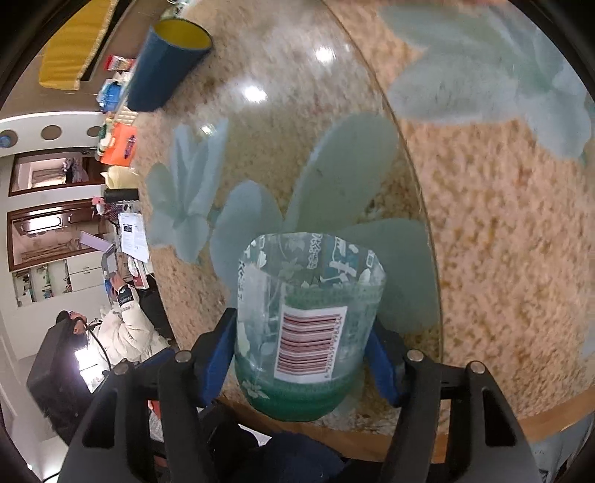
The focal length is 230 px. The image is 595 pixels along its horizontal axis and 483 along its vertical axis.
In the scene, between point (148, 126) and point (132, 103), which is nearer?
point (132, 103)

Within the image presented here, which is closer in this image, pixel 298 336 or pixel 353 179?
pixel 298 336

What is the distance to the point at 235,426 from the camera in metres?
0.224

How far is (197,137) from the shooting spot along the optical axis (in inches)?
7.19

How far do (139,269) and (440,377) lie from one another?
1257 mm

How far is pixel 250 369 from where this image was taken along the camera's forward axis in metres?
0.083

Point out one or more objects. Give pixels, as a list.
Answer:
- clear green-labelled cup (308, 319)
- blue tumbler (165, 62)

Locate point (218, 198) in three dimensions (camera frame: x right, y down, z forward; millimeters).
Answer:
(-67, -45, 179)

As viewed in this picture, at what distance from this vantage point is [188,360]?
0.235ft

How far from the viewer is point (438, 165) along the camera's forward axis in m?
0.096

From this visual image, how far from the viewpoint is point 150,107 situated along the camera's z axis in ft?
0.637

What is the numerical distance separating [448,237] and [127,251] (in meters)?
1.323

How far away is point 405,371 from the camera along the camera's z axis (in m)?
0.069

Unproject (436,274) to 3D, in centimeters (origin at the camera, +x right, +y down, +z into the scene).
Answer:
(7.3, 1.2, 10.7)

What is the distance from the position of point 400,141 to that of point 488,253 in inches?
3.00

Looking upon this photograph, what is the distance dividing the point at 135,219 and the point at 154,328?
0.612 m

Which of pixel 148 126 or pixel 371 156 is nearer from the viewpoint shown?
pixel 371 156

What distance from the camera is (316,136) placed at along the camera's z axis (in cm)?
12.7
